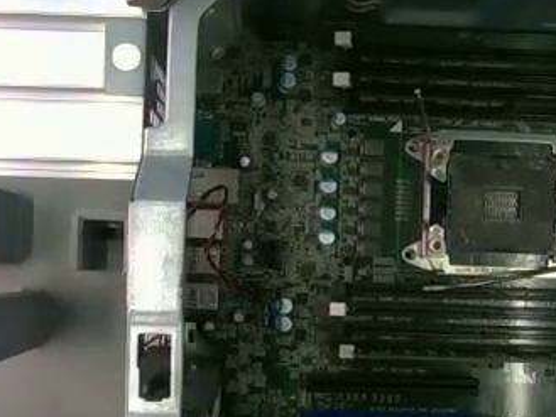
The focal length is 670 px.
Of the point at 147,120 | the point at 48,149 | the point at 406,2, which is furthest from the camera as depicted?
the point at 48,149

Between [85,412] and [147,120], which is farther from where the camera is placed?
[85,412]

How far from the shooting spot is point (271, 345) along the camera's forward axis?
34.7 centimetres

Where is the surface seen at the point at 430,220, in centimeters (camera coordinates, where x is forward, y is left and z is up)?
(35.2, -8.0, -0.7)

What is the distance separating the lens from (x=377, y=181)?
13.73 inches

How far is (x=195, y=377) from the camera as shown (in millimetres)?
297

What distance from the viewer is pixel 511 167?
1.162 ft

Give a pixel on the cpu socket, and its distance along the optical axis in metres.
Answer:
(492, 200), 0.353 metres

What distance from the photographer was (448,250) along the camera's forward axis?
0.350 meters

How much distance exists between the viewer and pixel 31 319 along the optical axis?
0.329 m

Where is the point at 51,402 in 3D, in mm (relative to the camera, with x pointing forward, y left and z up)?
(350, 122, -104)

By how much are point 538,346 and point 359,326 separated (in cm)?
9.7

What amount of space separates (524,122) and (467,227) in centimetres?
6.4

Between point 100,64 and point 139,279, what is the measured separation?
208 mm

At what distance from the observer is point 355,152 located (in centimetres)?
35.5

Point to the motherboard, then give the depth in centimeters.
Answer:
(294,245), 35.1 centimeters

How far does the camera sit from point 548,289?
0.352 m

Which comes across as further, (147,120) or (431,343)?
(431,343)

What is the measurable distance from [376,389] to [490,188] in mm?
122
